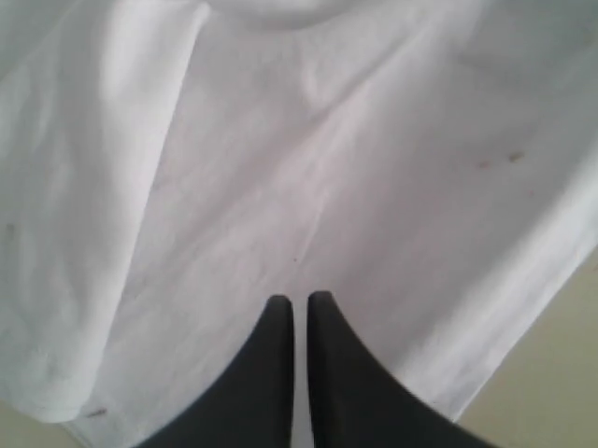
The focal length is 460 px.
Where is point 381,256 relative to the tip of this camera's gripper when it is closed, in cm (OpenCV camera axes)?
(3.3, -1.2, 5.5)

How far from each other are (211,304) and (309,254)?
45 millimetres

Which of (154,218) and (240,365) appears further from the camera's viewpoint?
(154,218)

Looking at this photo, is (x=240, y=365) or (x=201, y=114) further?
(x=201, y=114)

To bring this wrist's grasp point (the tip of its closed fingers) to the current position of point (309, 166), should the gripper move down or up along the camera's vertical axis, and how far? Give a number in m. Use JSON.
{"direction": "up", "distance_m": 0.047}

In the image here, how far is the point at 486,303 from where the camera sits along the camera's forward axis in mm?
166

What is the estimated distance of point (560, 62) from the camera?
0.168m

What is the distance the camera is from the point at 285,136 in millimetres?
184

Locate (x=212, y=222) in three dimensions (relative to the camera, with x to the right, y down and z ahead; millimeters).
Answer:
(-35, 8, 188)

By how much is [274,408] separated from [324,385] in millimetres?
11

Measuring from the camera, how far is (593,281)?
16.2 cm

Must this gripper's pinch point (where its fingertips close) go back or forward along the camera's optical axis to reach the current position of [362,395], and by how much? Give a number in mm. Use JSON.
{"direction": "back", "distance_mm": 47}

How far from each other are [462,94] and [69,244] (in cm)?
16.9

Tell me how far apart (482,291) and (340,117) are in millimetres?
84

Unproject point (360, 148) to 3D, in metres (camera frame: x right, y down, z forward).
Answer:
(0.024, -0.021, 0.179)

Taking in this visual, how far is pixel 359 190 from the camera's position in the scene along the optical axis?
17.9cm

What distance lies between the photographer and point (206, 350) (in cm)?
18.5

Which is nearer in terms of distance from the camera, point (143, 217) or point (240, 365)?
point (240, 365)

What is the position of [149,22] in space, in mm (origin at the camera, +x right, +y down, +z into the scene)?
(-62, -76, 195)

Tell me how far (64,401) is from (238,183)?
0.115 meters

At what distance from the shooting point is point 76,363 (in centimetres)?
19.1

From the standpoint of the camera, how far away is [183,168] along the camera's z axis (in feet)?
0.625

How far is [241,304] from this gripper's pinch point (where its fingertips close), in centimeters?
6.8

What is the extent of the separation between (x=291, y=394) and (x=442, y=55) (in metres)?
0.143

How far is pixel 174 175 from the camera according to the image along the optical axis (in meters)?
0.191
